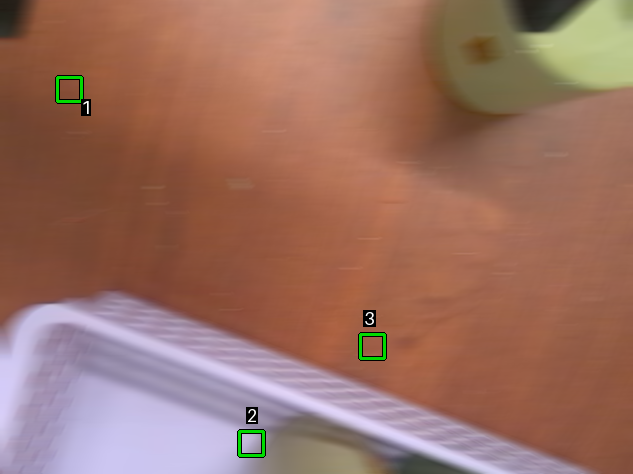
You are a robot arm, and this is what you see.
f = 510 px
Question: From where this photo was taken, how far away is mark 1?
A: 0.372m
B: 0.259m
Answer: B: 0.259m

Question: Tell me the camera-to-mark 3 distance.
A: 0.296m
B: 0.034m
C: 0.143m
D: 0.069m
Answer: A: 0.296m

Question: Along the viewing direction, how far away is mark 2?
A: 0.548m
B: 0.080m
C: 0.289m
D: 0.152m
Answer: C: 0.289m

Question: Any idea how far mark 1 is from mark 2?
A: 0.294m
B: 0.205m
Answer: B: 0.205m

